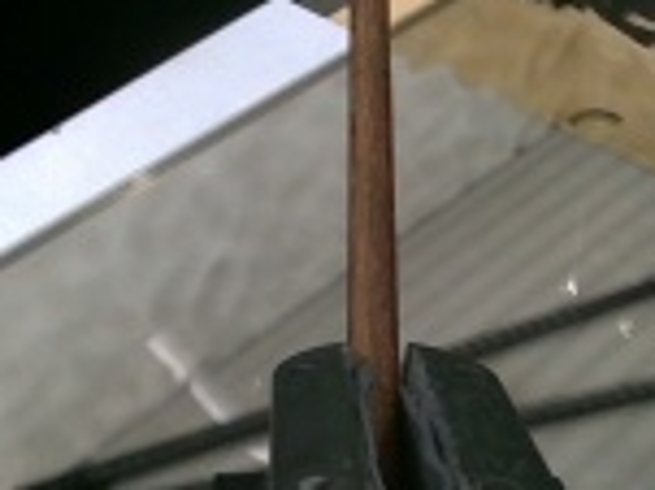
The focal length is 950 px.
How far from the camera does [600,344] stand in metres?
0.27

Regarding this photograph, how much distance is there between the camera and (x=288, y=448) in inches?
3.10

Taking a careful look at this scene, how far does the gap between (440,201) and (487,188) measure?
0.71 inches

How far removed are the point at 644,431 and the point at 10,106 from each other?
0.35 meters

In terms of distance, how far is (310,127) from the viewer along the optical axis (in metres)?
0.27

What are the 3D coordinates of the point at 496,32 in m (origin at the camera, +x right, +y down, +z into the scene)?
(0.051, -0.064, 0.302)

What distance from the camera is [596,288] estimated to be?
11.38 inches

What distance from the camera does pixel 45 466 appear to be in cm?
25.7

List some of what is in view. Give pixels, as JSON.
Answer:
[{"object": "smooth wooden stick", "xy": [366, 93]}]

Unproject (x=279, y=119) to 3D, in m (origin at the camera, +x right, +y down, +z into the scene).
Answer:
(-0.013, -0.033, 0.258)

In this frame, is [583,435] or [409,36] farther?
[409,36]

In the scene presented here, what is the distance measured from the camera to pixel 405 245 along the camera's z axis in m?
0.32

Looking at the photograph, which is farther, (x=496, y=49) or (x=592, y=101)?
(x=592, y=101)

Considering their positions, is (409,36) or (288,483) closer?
(288,483)

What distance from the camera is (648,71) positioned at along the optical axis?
1.073 ft

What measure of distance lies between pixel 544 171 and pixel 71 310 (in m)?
0.17

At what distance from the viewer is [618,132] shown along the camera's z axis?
13.43 inches

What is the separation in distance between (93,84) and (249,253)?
0.27 m
